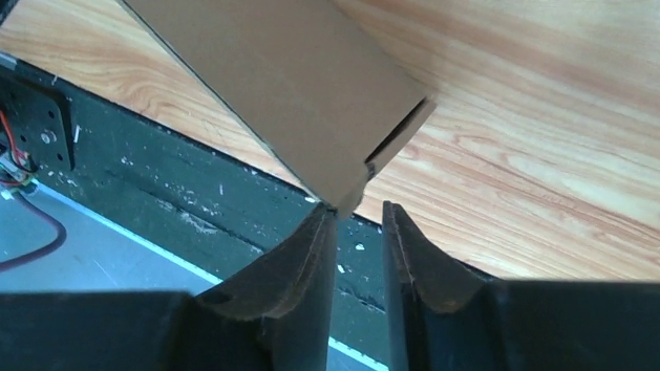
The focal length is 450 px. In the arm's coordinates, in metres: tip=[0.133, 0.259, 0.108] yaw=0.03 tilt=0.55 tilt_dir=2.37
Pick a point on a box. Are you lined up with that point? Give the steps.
Box: at (334, 108)
Going straight down, the gripper lands at: (424, 109)
Gap right in the image ~ -0.012 m
Gap up in the image ~ 0.027 m
Image right, in the arm's axes = (cos(yaw), sin(yaw)) = (cos(0.03), sin(0.03)) = (1.000, 0.030)
Image up, in the arm's axes = (-sin(yaw), cos(yaw)) = (-0.030, 1.000)
Move = gap right * image right + gap up * image up = -0.012 * (1.000, 0.030) + 0.027 * (-0.030, 1.000) = (-0.013, 0.027) m
Goal = tip + move = (0.133, 0.259) + (-0.013, 0.027) = (0.120, 0.286) m
Distance to move = sqrt((-0.013)**2 + 0.027**2) = 0.030 m
Lined up (within 0.02 m)? 0.030 >= 0.02, so no
